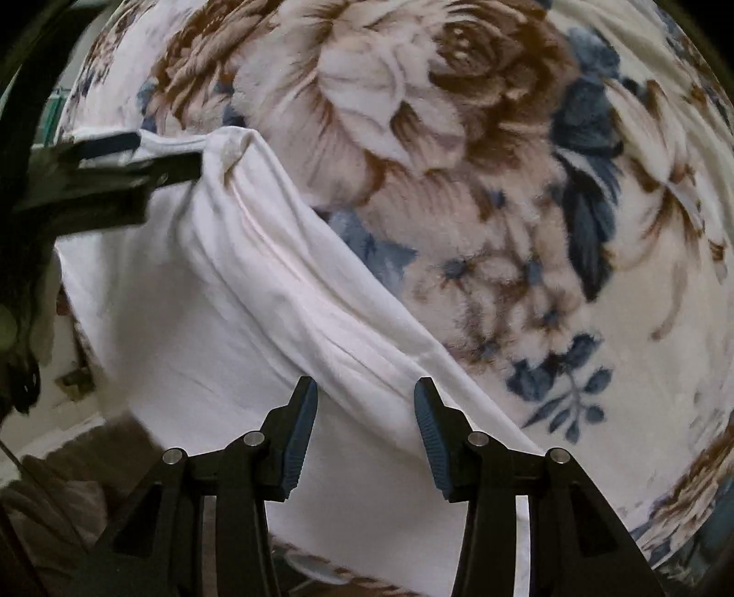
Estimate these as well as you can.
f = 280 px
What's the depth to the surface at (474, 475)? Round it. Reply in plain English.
The camera is separated from the surface at (474, 475) by 6 cm.

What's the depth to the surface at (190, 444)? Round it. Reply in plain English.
The camera is separated from the surface at (190, 444) by 15 cm.

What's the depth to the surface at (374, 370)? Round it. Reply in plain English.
The camera is separated from the surface at (374, 370) by 11 cm.

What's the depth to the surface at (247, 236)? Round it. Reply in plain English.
The camera is separated from the surface at (247, 236) by 12 cm.

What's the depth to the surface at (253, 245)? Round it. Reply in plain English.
The camera is separated from the surface at (253, 245) by 12 cm.

